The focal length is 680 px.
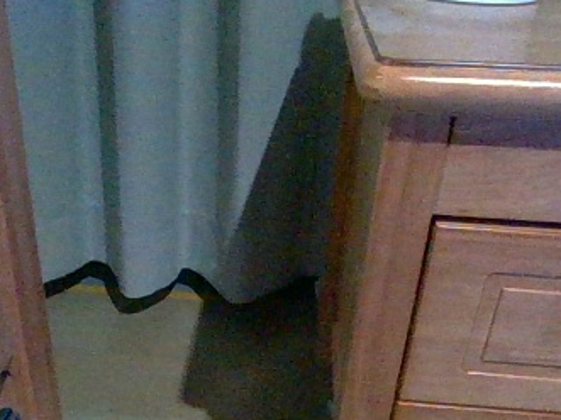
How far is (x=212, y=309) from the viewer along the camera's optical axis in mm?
1028

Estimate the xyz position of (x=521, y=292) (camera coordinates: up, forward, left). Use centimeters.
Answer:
(-5.4, 44.2, -15.4)

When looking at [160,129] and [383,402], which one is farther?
[160,129]

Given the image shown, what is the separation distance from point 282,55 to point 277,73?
23mm

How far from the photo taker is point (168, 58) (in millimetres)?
865

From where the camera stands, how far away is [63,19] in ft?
2.761

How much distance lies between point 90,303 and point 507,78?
0.786 metres

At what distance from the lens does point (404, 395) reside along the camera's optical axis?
1.578ft

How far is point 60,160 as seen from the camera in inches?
35.98

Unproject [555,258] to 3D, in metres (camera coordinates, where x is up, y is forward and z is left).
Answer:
(-0.031, 0.432, -0.170)

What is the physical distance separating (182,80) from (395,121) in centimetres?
54.7

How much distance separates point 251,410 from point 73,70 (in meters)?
0.493

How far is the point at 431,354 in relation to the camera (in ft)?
1.524

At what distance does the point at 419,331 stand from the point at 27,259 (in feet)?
1.052

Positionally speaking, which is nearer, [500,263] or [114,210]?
[500,263]

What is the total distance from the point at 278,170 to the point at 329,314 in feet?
0.672

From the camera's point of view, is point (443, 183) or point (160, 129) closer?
point (443, 183)

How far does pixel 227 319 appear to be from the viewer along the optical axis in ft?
3.283

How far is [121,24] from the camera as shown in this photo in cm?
81.7

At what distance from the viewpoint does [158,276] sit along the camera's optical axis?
1008mm

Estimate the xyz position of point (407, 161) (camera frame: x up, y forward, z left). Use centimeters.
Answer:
(2.7, 40.3, -7.3)
